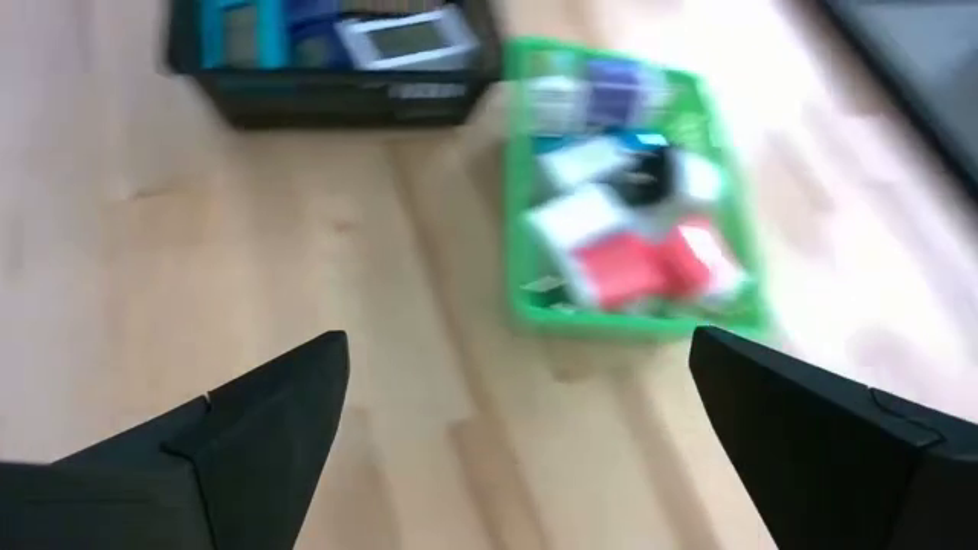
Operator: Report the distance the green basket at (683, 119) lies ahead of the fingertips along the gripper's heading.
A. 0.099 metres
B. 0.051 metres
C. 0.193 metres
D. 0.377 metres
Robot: C
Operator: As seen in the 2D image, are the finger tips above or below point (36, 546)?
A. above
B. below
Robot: A
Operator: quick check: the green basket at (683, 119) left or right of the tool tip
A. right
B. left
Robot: A
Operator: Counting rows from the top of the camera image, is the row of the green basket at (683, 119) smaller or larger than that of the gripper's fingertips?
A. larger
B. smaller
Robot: B
